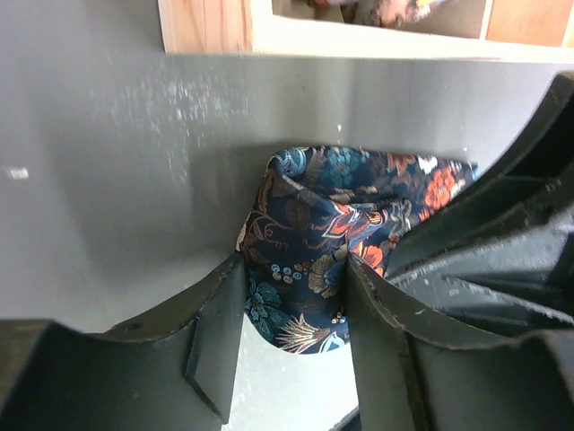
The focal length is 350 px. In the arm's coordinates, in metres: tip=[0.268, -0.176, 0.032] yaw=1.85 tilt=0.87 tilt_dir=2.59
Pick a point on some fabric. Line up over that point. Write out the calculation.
Fabric: at (329, 202)
Spot straight below the gripper: (293, 261)
Gap right in the picture: about 0.004 m
Gap up in the picture: about 0.029 m
Picture right, in the arm's axes = (cos(yaw), sin(yaw)) = (cos(1.85), sin(1.85)) = (-0.276, 0.961)
Picture up, in the arm's axes = (-sin(yaw), cos(yaw)) = (-0.961, -0.276)
Move = gap right * picture right + gap up * picture up = 0.004 * (-0.276, 0.961) + 0.029 * (-0.961, -0.276) = (-0.029, -0.004) m
New position = tip + move = (0.268, -0.176) + (-0.029, -0.004) = (0.239, -0.180) m
Distance to move = sqrt((-0.029)^2 + (-0.004)^2) = 0.029 m
Lined up to begin with (within 0.02 m)? 0.029 >= 0.02, so no
